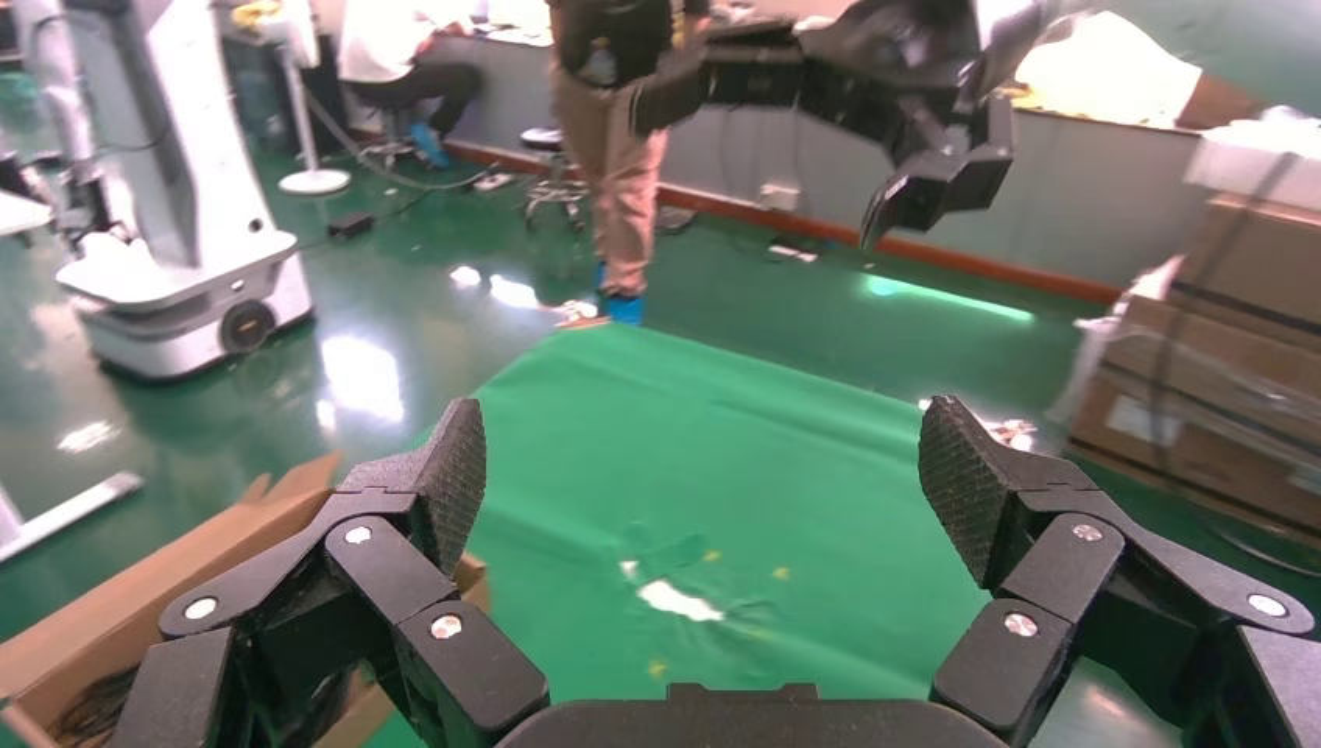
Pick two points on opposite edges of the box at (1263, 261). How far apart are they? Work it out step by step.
Physical span ≈ 26.4 cm
Endpoints: (1243, 328), (1281, 206)
Span in the image = √((1281 − 1243)² + (328 − 206)²) = 128 px
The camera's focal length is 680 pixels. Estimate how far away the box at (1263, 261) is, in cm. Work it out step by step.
Depth = focal length × physical span ÷ span in the image = 680 × 26.4 ÷ 128 = 140.2 cm
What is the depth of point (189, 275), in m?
1.981
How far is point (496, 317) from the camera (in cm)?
247.5
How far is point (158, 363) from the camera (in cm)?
196.4
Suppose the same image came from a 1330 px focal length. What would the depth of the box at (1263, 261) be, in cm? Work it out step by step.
Depth = focal length × physical span ÷ span in the image = 1330 × 26.4 ÷ 128 = 274.3 cm
